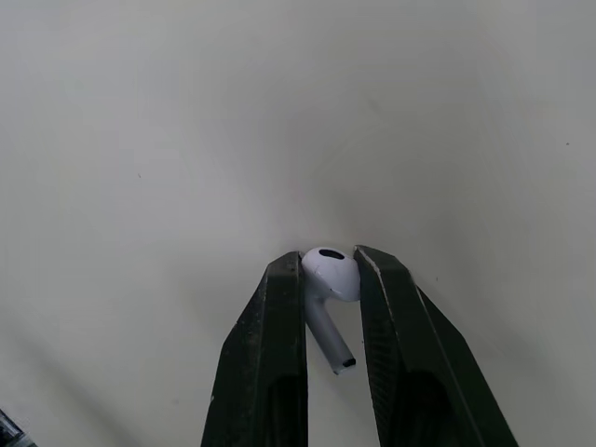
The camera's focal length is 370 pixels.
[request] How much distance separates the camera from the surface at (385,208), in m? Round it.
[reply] 0.10 metres
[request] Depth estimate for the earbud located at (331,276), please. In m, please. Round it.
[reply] 0.09 metres
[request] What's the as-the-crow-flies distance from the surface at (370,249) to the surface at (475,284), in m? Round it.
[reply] 0.03 metres
